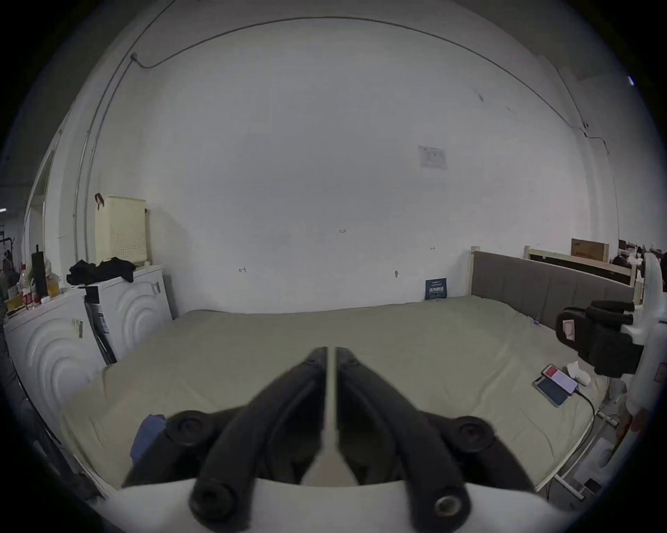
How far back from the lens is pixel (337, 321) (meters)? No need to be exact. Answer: Pixel (337, 321) sits about 1.00 meters away.
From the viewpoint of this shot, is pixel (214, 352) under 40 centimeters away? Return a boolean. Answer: False
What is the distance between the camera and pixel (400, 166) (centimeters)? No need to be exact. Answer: 113 centimeters, roughly.
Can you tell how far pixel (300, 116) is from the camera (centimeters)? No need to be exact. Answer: Pixel (300, 116) sits about 104 centimeters away.
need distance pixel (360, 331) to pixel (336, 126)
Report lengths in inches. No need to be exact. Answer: The distance is about 48 inches.
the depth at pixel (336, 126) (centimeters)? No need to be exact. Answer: It's 107 centimeters away.
